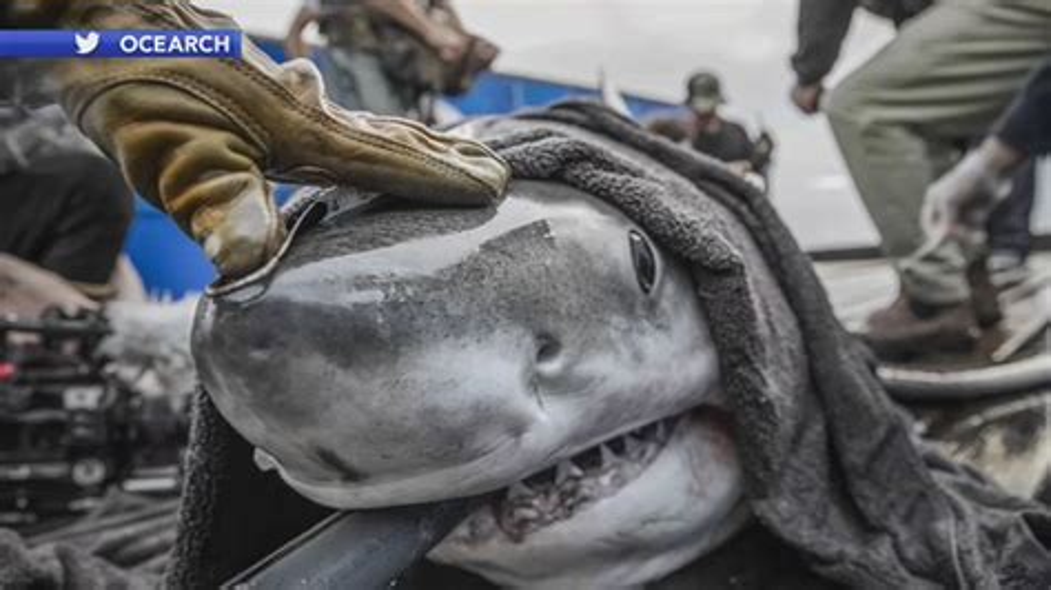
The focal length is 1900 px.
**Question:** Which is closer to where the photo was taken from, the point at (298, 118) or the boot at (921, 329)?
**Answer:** The point at (298, 118).

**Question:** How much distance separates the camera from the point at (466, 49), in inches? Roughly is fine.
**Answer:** 130 inches.

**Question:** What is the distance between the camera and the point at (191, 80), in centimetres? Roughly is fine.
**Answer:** 242 centimetres.

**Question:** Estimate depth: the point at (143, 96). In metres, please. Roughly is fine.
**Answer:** 2.41 metres.

